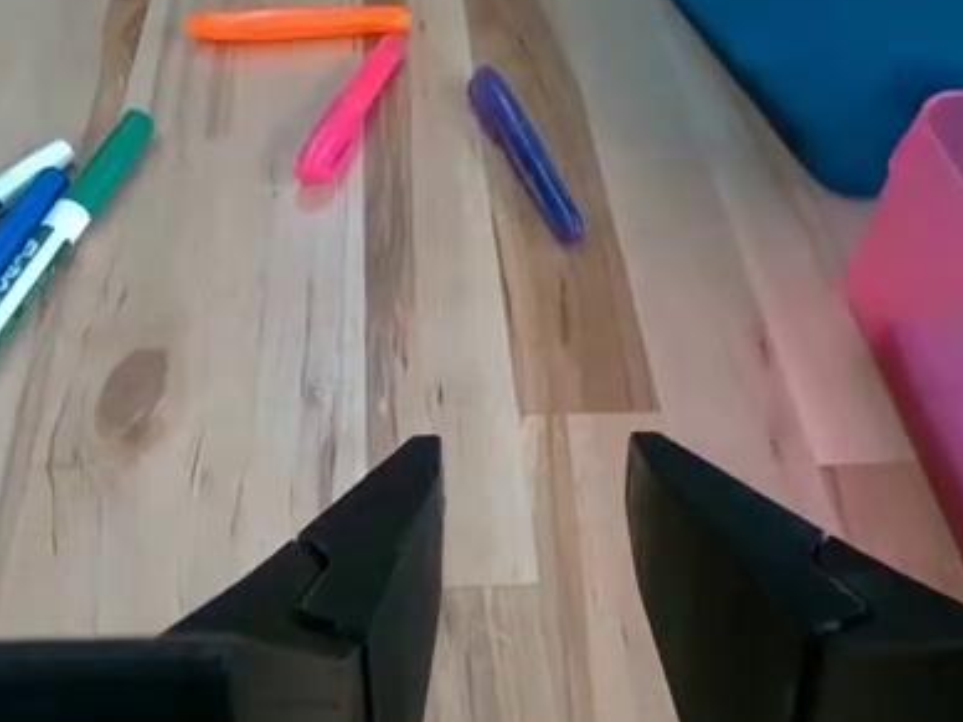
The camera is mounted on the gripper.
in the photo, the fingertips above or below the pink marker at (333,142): Below.
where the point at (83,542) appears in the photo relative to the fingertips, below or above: Below.
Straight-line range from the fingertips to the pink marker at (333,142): 20.1 cm.
